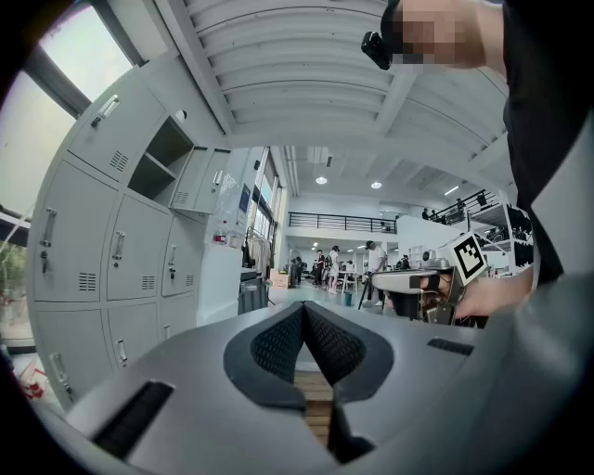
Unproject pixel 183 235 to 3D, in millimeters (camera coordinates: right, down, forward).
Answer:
(-672, 1, 681)

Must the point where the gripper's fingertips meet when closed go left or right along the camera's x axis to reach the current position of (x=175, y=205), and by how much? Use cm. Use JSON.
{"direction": "left", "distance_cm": 66.5}

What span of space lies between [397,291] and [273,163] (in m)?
5.773

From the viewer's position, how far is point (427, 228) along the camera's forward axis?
5.086 m

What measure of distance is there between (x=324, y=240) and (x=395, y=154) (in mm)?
4928

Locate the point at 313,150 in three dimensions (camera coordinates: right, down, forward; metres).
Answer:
(0.533, -3.093, 4.653)

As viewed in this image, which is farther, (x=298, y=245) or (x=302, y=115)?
(x=298, y=245)

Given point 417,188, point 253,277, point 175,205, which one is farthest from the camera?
point 417,188

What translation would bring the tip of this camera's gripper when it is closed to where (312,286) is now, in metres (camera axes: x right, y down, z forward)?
(0.516, 1.913, 5.056)

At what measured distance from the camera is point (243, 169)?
220.7cm

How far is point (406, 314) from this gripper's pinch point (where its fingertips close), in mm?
224

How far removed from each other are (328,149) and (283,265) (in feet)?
15.760

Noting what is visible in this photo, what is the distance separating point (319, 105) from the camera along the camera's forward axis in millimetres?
1267

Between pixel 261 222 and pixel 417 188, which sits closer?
pixel 261 222

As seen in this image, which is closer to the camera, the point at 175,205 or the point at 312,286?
the point at 175,205

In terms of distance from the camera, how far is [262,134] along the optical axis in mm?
1461

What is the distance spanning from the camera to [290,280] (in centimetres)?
521.3

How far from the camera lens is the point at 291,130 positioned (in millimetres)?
1422

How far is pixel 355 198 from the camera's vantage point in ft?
22.174

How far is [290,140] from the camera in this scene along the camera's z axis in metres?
1.535

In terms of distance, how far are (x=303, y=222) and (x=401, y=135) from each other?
5.140 meters

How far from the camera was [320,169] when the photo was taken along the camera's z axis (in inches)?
220.30

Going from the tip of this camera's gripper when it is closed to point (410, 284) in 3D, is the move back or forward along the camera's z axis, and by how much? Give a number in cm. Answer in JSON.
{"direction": "forward", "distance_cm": 5.0}

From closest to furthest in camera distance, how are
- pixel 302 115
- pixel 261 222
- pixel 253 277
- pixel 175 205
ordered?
pixel 175 205 < pixel 302 115 < pixel 253 277 < pixel 261 222

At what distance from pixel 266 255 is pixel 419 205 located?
7875 mm

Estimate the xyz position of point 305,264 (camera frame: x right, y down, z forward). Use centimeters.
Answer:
(30.9, 128.9, 594.2)

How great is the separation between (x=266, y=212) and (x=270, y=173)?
5.214ft
